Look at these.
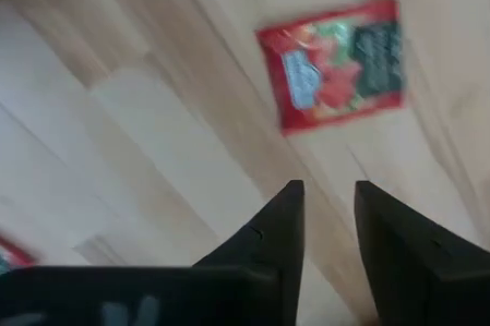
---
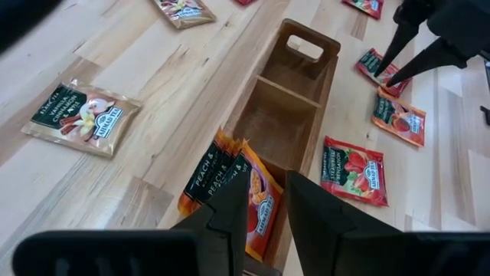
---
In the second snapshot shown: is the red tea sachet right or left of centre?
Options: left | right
right
